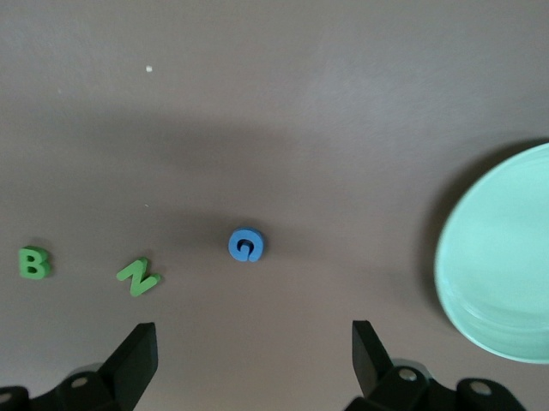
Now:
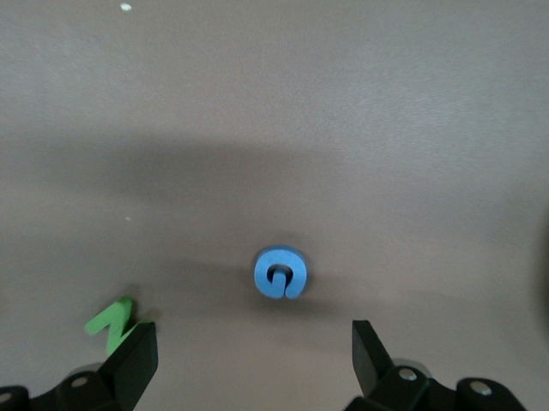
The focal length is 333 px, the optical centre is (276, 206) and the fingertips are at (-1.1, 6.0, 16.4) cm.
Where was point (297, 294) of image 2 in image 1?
[256, 259]
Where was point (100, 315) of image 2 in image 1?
[126, 268]
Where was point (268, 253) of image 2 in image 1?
[238, 231]
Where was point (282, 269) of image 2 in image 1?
[247, 242]
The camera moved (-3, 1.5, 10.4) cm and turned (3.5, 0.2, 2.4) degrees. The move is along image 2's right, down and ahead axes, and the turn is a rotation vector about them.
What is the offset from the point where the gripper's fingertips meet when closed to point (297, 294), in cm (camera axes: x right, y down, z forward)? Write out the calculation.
In image 1: (256, 259)
Lens distortion: small
Corrected for the turn = (256, 259) rotated by (-3.5, -0.2, -2.4) degrees = (257, 281)
Shift in x = 257 − 297 = -40 px
Pixels from centre = 257 − 276 = -19 px
Depth = (focal length × move right − pixels from centre × move ahead) ÷ shift = (333 × (-3) − (-19) × 10.4) ÷ (-40) = (-999 − (-197.6)) ÷ (-40) = -801.4 ÷ (-40) = 20.0 cm
Right of the camera = (x − centre x) × depth ÷ focal length = (297 − 276) × 20.0 ÷ 333 = 1.3 cm
Down from the camera = (y − centre y) × depth ÷ focal length = (294 − 206) × 20.0 ÷ 333 = 5.3 cm
From the fingertips = (right, down, depth) − fingertips = (1.3, 5.3, 20.0) − (-1.1, 6.0, 16.4) = (2.4, -0.7, 3.6) cm
If I closed now, would that point be between the fingertips? no
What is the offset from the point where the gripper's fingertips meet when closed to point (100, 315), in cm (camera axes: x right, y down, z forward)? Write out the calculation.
In image 1: (126, 268)
Lens distortion: small
Corrected for the turn = (126, 268) rotated by (-3.5, -0.2, -2.4) degrees = (126, 296)
Shift in x = 126 − 100 = 26 px
Pixels from centre = 126 − 276 = -150 px
Depth = (focal length × move right − pixels from centre × move ahead) ÷ shift = (333 × (-3) − (-150) × 10.4) ÷ 26 = (-999 − (-1560)) ÷ 26 = 561 ÷ 26 = 21.6 cm
Right of the camera = (x − centre x) × depth ÷ focal length = (100 − 276) × 21.6 ÷ 333 = -11.4 cm
Down from the camera = (y − centre y) × depth ÷ focal length = (315 − 206) × 21.6 ÷ 333 = 7.1 cm
From the fingertips = (right, down, depth) − fingertips = (-11.4, 7.1, 21.6) − (-1.1, 6.0, 16.4) = (-10.3, 1.1, 5.2) cm
If I closed now, would that point be between the fingertips? no
